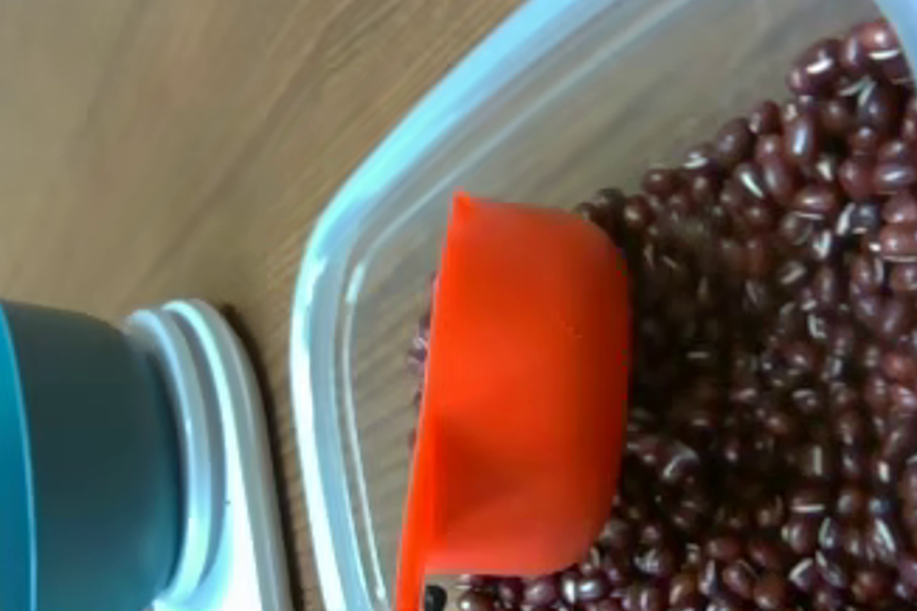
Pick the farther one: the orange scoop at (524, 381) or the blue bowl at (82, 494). the blue bowl
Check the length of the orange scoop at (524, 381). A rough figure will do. 6 cm
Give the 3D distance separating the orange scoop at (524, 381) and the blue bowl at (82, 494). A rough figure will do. 27 cm
